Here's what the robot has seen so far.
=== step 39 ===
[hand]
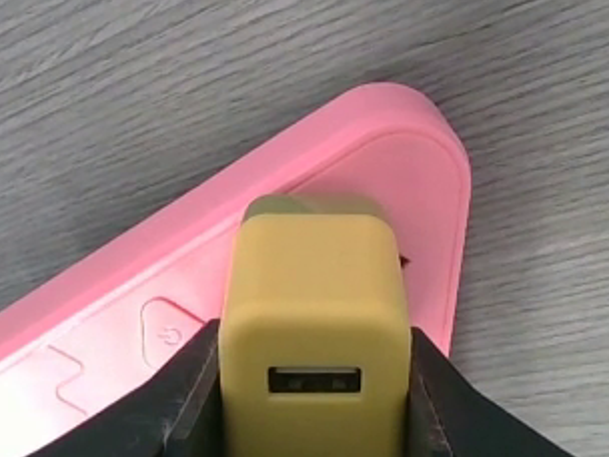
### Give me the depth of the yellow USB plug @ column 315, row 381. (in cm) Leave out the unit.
11.4

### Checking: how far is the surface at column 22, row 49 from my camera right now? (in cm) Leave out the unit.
21.8

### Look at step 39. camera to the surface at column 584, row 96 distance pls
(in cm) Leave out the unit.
16.3

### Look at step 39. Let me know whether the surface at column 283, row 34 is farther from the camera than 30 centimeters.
no

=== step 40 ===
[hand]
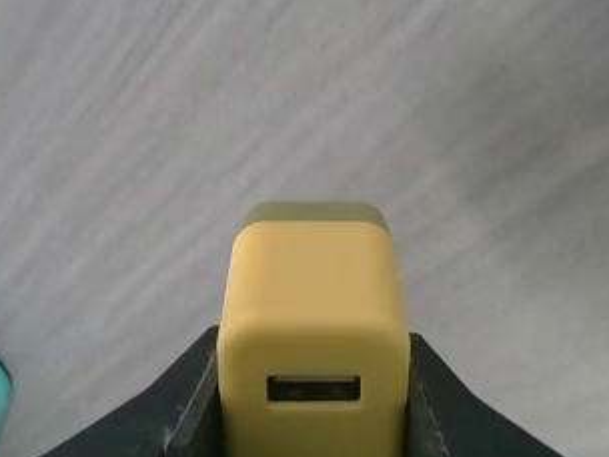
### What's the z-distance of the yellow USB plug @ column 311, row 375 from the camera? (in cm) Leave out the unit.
10.6

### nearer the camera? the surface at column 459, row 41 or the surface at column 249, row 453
surface at column 249, row 453

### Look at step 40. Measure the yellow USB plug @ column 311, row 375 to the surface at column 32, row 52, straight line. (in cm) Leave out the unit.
24.5

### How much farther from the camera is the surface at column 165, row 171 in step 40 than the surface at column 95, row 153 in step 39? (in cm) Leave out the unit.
6.0

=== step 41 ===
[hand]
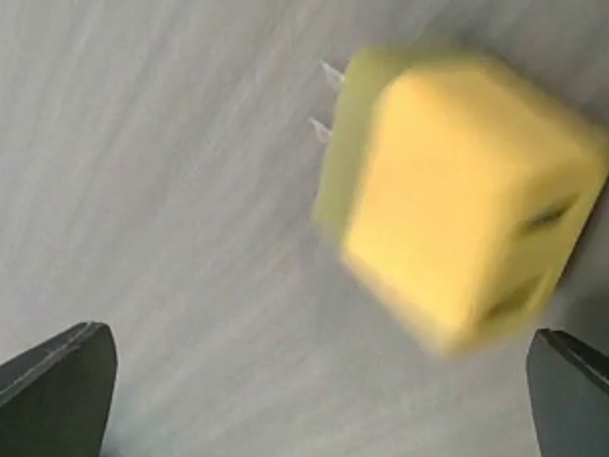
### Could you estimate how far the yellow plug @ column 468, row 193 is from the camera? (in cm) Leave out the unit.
12.3

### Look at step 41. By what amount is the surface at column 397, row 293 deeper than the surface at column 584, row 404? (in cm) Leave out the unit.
2.6

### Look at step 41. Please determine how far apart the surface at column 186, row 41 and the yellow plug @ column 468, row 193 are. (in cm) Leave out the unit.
12.5

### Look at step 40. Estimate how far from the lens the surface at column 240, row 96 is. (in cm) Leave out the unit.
24.9

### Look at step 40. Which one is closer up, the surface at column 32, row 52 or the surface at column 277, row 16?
surface at column 277, row 16

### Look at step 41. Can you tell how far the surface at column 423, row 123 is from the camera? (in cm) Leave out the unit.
12.7

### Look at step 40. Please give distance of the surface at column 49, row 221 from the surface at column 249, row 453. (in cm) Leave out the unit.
26.6

